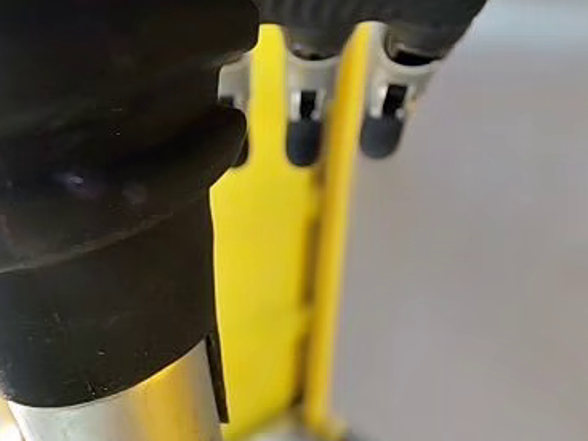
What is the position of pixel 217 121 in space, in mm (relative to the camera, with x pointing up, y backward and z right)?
(15, -71, -11)

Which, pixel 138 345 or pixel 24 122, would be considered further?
pixel 138 345

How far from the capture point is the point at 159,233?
67 mm

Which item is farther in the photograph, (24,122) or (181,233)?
(181,233)

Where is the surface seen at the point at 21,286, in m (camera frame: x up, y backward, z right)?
(-0.009, -0.063, -0.037)

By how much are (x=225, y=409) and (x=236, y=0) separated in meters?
0.081

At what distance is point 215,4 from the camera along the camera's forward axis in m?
0.060

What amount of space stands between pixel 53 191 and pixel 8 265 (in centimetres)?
1.2

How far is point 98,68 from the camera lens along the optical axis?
50mm

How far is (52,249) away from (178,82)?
0.027 m

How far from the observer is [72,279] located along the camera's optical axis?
64 millimetres

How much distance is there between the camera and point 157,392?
8.1cm

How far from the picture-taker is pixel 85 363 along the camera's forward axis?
0.236ft

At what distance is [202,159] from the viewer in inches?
2.63

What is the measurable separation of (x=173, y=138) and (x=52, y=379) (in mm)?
43

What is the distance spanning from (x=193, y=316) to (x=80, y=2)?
5.1 cm

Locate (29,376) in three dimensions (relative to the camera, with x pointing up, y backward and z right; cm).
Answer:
(-2.4, -7.1, -4.1)

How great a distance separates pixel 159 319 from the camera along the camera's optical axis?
7.5 centimetres

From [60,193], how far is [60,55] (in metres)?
0.016

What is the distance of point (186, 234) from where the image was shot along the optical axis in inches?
2.84
